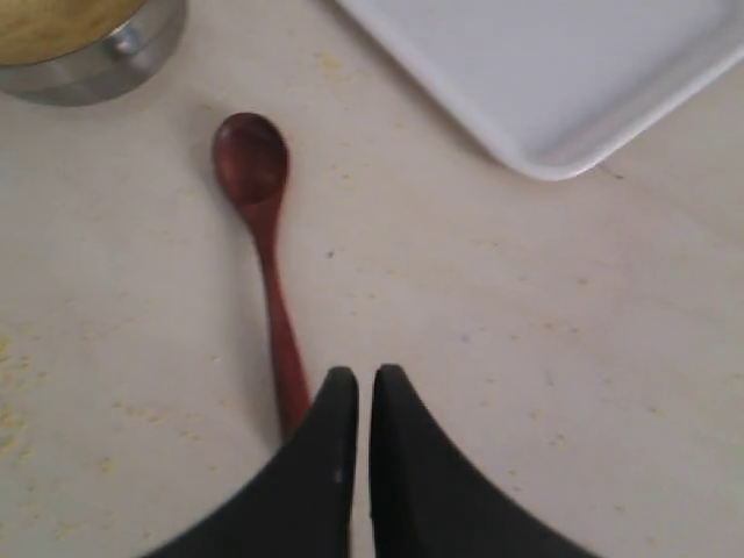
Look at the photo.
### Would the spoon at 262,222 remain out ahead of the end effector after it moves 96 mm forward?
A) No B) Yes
B

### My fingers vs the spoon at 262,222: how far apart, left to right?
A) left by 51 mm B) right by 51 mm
A

